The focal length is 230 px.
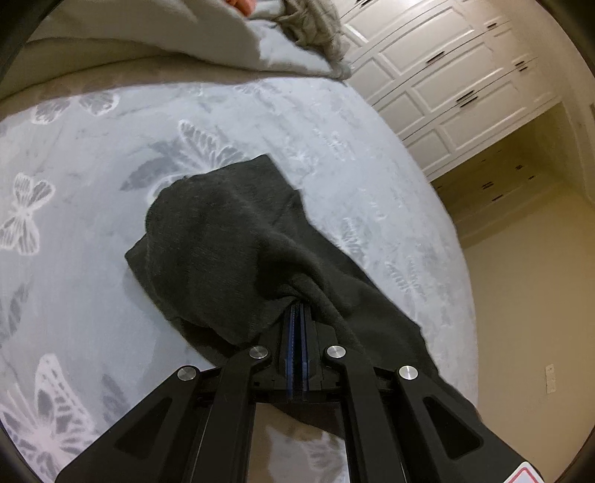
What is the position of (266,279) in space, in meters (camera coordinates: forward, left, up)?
(0.107, 0.016, -0.014)

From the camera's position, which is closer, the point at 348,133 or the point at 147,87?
the point at 147,87

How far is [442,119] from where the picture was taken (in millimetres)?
1443

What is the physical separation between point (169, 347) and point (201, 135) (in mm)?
208

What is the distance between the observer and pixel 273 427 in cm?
13.4

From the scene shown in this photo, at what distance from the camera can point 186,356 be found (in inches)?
4.83

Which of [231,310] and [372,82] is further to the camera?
[372,82]

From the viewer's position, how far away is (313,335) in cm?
8.8

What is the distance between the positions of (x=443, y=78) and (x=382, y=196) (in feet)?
5.816

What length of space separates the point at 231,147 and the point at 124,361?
0.229m

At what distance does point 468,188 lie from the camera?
308.4cm

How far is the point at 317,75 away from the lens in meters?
0.688

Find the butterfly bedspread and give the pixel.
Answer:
(74, 208)

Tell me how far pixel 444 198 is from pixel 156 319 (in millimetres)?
4398

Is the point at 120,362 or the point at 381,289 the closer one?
the point at 120,362

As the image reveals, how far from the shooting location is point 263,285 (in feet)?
0.348

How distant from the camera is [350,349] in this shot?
0.078 meters

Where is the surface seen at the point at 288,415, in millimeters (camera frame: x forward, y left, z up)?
(147, 9, -131)
